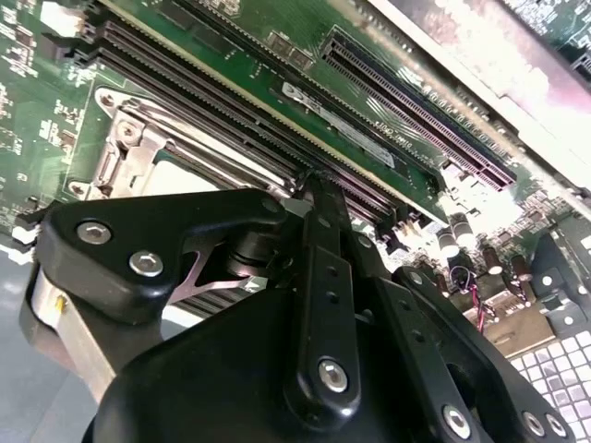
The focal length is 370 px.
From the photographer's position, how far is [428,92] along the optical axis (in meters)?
0.132

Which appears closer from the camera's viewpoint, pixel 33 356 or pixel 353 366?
pixel 353 366

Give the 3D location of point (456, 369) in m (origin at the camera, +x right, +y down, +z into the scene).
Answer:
(0.043, 0.040, 0.096)

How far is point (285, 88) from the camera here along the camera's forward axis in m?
0.117

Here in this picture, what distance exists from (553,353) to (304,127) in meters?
0.150

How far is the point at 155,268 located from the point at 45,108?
121mm

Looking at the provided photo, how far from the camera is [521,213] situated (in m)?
0.164

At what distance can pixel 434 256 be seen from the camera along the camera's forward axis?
7.36 inches

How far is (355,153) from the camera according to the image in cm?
12.1

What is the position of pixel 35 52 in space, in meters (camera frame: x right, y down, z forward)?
(-0.097, -0.062, 0.135)

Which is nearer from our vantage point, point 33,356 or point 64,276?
point 64,276

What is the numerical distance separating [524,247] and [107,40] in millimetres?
201

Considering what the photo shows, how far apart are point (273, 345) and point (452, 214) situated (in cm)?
12.6

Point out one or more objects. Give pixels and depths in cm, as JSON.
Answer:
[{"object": "cpu", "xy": [174, 182], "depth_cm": 16.0}]

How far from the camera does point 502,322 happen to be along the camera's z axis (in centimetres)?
18.7

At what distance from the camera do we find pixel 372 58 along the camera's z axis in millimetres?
124

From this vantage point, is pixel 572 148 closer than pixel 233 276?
Yes

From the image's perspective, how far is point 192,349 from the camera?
0.213 ft
